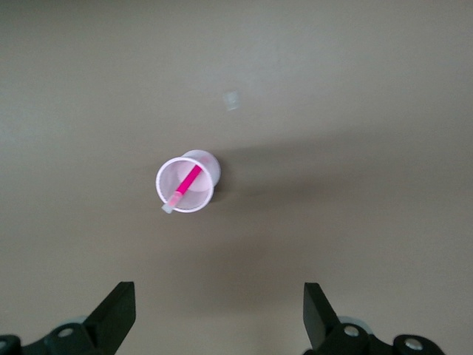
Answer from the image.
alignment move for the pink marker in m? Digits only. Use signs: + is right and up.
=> -0.083, 0.020
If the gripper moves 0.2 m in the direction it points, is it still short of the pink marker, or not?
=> Yes
